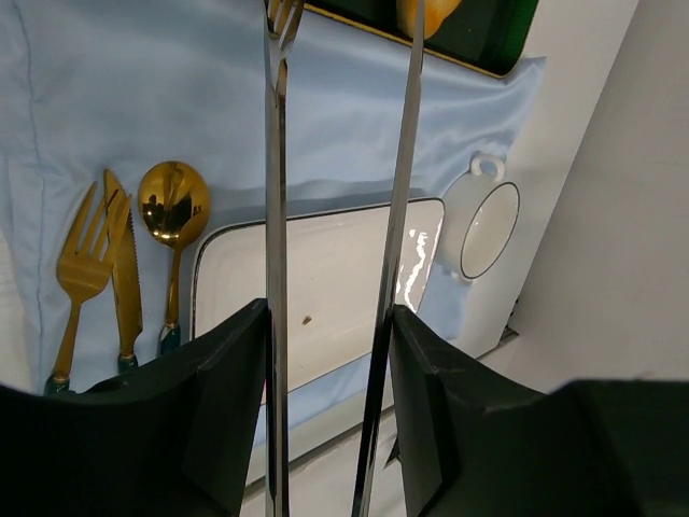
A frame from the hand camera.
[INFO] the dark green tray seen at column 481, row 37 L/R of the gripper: right
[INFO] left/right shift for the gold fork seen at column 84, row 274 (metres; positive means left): +0.13
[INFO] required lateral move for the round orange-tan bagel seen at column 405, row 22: right
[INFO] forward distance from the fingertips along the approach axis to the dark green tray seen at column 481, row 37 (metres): 0.31
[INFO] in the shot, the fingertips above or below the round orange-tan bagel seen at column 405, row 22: below
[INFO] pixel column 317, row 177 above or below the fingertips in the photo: above
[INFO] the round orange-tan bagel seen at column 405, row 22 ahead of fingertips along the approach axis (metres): 0.23
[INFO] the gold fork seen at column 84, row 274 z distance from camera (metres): 0.21
